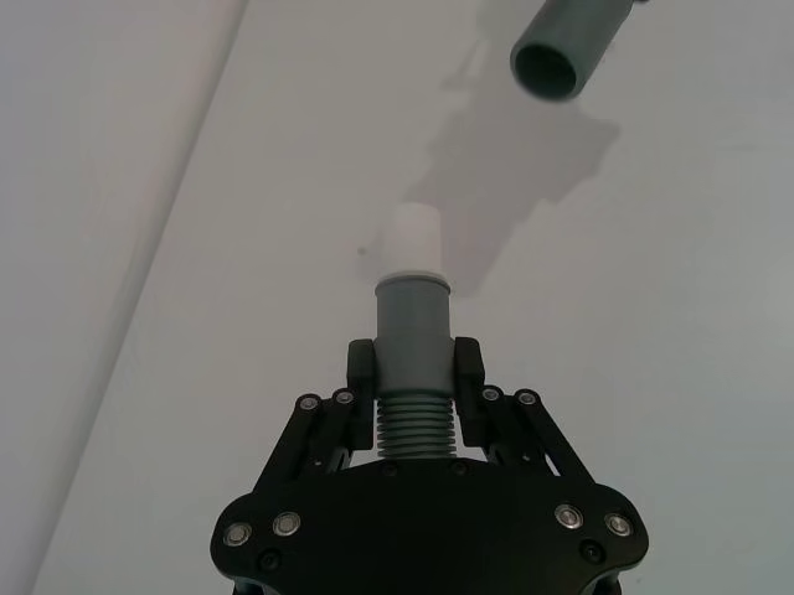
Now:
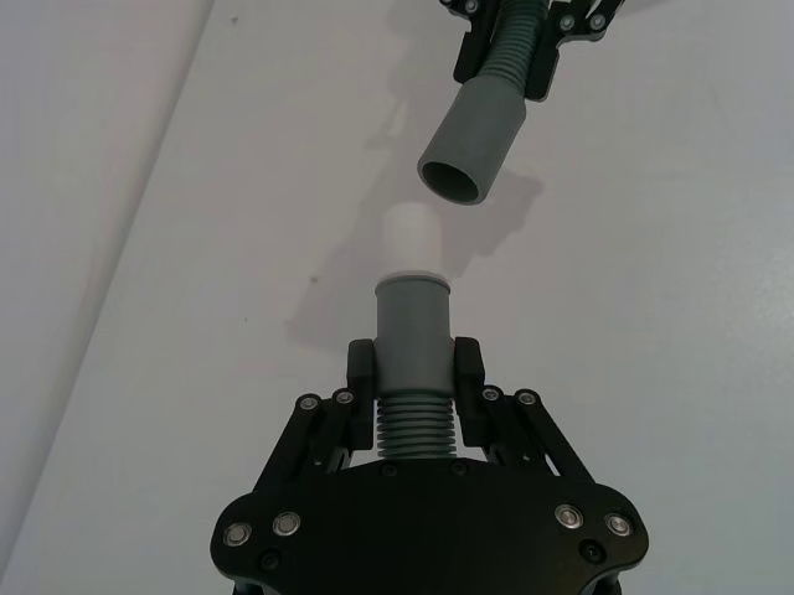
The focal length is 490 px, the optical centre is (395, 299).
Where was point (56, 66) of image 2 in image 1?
[115, 23]
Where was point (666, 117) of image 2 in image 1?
[750, 81]
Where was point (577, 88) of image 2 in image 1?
[652, 52]
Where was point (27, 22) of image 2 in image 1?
out of view
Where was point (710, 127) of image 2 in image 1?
out of view
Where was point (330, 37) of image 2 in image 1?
out of view
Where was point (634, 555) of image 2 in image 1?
on the gripper
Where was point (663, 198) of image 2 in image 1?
[743, 167]
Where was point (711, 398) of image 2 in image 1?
out of view
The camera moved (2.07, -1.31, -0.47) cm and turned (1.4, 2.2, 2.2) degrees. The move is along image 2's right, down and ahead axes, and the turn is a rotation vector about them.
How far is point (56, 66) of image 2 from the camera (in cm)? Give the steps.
In image 1: (115, 23)
Lens distortion: small
Without the rotation = (115, 23) rotated by (-1.4, -2.2, -2.2) degrees = (83, 44)
Disparity in x = 83 - 56 = 27 px
Pixels from centre = 83 - 395 = -312 px
Depth = (focal length × move right - pixels from centre × move ahead) / disparity = (490 × 2.07 - (-312) × (-0.47)) / 27 = (1014.3 - 146.64) / 27 = 867.66 / 27 = 32.1 cm
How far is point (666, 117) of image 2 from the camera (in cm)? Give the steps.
In image 1: (750, 81)
Lens distortion: small
Without the rotation = (750, 81) rotated by (-1.4, -2.2, -2.2) degrees = (711, 88)
Disparity in x = 711 - 666 = 45 px
Pixels from centre = 711 - 395 = 316 px
Depth = (focal length × move right - pixels from centre × move ahead) / disparity = (490 × 2.07 - 316 × (-0.47)) / 45 = (1014.3 - (-148.52)) / 45 = 1162.82 / 45 = 25.8 cm
